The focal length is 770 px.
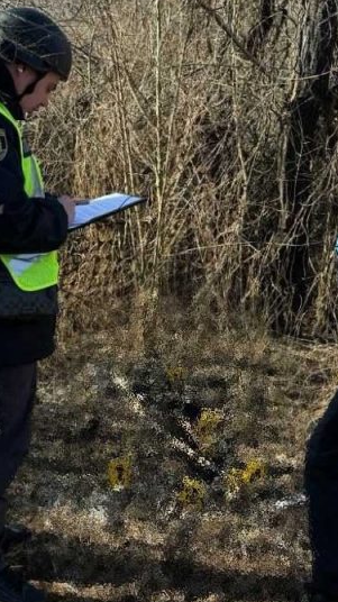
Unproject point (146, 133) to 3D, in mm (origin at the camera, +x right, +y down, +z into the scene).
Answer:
(-154, -1163, 5382)

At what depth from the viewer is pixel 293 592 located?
2.97 metres

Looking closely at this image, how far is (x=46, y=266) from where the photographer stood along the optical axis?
8.30 ft

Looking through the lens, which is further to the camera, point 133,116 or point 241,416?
point 133,116

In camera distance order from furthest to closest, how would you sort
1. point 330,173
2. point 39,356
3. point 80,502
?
point 330,173
point 80,502
point 39,356

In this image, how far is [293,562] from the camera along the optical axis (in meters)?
3.17

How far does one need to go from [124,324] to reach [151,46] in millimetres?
1936

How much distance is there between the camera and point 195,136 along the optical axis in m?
5.33

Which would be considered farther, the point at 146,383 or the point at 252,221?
the point at 252,221

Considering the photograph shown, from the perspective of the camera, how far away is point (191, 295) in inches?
214

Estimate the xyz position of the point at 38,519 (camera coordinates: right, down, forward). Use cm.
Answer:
(-56, 95, 335)

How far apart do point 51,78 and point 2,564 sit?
1688 mm

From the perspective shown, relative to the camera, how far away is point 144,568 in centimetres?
307

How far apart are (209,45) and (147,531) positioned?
3.52m

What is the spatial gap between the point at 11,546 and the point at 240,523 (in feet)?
3.28

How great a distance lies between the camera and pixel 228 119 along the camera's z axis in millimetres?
5382

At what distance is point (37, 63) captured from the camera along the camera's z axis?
2.45 metres

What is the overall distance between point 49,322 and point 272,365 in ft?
8.59

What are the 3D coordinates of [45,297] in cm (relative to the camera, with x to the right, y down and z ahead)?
(-40, -1, 249)

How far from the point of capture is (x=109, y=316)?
5225mm

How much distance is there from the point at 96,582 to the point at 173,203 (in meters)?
2.91

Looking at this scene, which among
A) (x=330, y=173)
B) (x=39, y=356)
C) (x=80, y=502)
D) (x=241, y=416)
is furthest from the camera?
(x=330, y=173)

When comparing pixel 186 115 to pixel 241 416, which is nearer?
pixel 241 416
